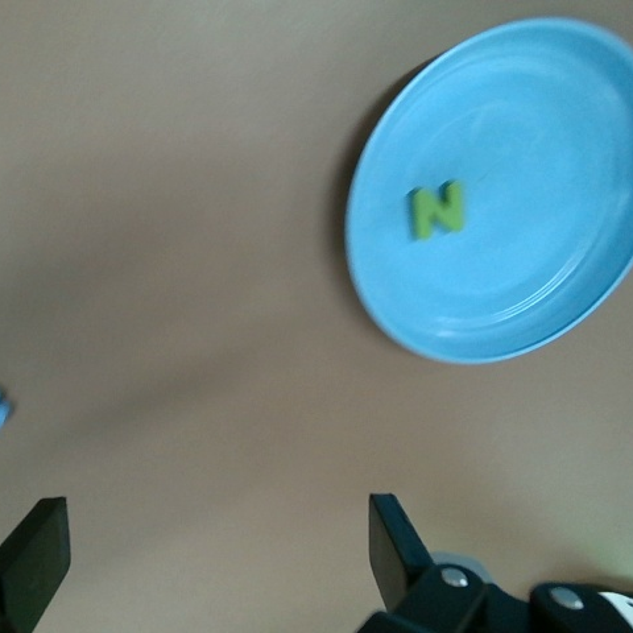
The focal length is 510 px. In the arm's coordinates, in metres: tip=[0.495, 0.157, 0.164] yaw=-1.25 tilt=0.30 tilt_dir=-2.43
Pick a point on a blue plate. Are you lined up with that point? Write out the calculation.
Blue plate: pixel (541, 112)
Where the gripper would land: (200, 311)
Error right in the picture: about 0.204 m
Error up in the picture: about 0.115 m
Picture right, in the arm's axes = (cos(yaw), sin(yaw)) = (cos(-1.25), sin(-1.25)) = (0.315, -0.949)
Picture up, in the arm's axes = (-sin(yaw), cos(yaw)) = (0.949, 0.315)
Move = error right * picture right + error up * picture up = 0.204 * (0.315, -0.949) + 0.115 * (0.949, 0.315) = (0.173, -0.157) m
New position = tip + move = (0.495, 0.157) + (0.173, -0.157) = (0.668, 0.000) m
Distance to move = sqrt(0.173^2 + (-0.157)^2) = 0.234 m
Lined up (within 0.02 m)? 0.234 >= 0.02, so no
